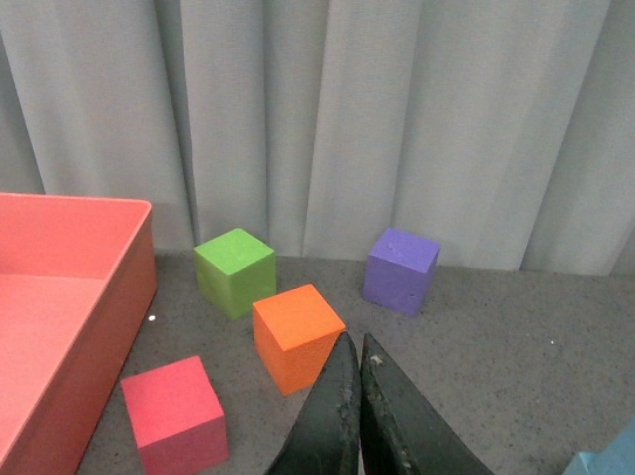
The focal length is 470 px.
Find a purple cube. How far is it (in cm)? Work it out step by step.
Position in the image: (402, 259)
Opposite edges: (387, 307), (411, 234)
Span in the image = sqrt((411 - 387)^2 + (307 - 234)^2) = 77 px
Real span ≈ 8.4 cm
Distance = focal length * real span / span in the image = 470 * 8.4 / 77 = 51.3 cm
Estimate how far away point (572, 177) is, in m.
0.511
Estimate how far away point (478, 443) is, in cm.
37.6
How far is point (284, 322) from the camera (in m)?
0.391
